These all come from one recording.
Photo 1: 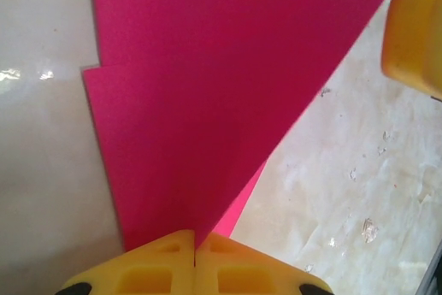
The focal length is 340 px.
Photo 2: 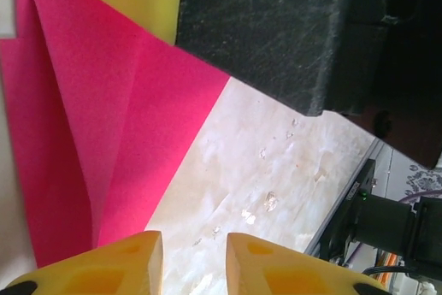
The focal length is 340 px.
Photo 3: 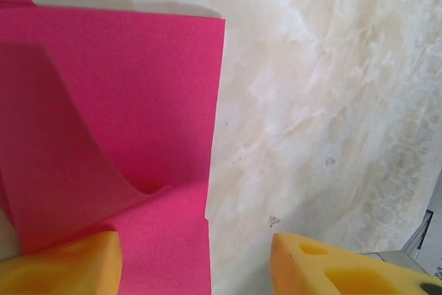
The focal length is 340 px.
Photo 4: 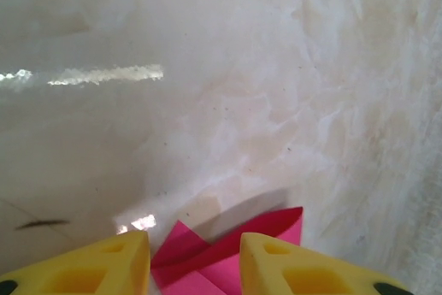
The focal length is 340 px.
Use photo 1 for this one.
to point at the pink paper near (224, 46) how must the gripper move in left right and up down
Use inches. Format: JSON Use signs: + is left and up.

{"left_in": -0.3, "up_in": 1.9}

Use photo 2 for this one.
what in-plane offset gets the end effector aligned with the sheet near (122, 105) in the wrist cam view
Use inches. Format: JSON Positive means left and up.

{"left_in": 0.9, "up_in": 1.2}

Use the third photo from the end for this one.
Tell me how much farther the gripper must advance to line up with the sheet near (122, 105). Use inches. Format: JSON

{"estimate_in": 1.3}

